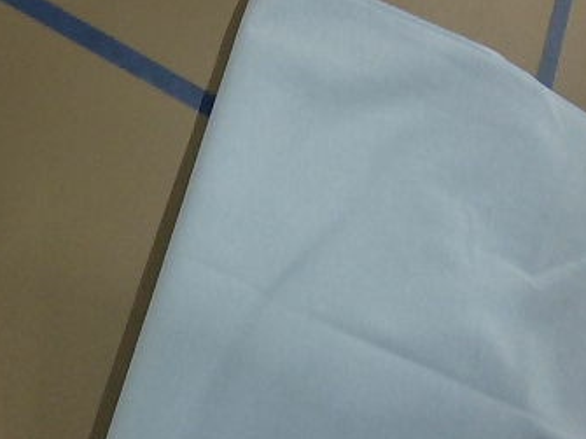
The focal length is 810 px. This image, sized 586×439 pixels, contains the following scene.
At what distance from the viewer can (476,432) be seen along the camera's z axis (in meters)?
0.345

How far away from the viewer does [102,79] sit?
12.19 inches

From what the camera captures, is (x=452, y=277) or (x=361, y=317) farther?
(x=452, y=277)

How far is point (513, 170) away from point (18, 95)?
0.225 meters

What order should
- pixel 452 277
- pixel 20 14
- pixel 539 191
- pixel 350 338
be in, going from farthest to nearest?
pixel 539 191 > pixel 452 277 > pixel 350 338 > pixel 20 14

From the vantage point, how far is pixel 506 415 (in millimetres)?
354

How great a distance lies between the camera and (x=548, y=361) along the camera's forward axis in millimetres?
370

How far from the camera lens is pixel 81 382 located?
0.280m

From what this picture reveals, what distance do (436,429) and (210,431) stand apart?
0.317ft

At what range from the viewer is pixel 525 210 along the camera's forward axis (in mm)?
386

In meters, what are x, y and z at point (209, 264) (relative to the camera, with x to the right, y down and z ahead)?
(-0.032, 0.017, 0.311)

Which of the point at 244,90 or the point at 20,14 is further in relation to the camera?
the point at 244,90

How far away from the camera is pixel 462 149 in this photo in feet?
1.241

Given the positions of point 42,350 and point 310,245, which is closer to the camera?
point 42,350

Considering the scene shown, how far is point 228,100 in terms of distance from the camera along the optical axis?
33.2cm

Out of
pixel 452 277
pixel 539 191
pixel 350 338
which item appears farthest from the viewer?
pixel 539 191

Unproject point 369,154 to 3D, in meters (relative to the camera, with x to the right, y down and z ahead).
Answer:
(0.033, -0.028, 0.356)

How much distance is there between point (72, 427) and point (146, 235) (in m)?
0.074

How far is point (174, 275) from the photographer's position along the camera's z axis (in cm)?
30.4

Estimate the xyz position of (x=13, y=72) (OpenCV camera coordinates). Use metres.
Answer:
(-0.105, -0.055, 0.295)

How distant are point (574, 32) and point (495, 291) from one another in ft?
0.494

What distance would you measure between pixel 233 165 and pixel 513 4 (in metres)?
0.181

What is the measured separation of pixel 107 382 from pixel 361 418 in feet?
0.334
